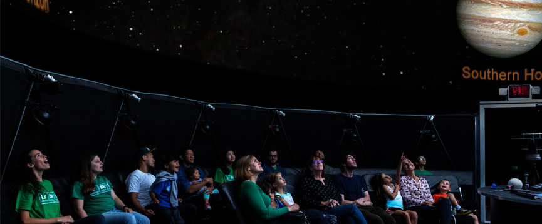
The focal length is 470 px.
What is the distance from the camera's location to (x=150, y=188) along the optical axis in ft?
16.2

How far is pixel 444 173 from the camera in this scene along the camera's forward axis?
311 inches

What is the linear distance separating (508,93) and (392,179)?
2.99 m

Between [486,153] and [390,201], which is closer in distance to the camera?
[390,201]

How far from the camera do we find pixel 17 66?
4.08 metres

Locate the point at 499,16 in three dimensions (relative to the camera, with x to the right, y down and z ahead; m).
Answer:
(3.64, -1.53, 7.51)

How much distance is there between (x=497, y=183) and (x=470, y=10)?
296 cm

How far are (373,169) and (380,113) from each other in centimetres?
138

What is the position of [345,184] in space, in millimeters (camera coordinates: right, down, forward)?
(902, 875, 5691)

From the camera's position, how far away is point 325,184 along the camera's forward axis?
5.29m

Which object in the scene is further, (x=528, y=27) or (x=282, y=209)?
(x=528, y=27)

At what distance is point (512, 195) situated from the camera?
182 inches

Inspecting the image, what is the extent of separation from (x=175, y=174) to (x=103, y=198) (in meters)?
1.00

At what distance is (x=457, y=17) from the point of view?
8234 mm

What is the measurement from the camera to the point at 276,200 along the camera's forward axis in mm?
4609

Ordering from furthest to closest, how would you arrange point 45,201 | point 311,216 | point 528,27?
1. point 528,27
2. point 311,216
3. point 45,201

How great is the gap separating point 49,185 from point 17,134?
71cm

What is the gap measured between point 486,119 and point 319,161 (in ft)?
14.1

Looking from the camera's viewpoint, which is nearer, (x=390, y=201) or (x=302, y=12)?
(x=390, y=201)

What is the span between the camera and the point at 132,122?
5453mm

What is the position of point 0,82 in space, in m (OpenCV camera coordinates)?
(-2.21, -0.24, 3.84)

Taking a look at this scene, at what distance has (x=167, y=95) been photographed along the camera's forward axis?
6.37m

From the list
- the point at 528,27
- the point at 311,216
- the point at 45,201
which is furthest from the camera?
the point at 528,27
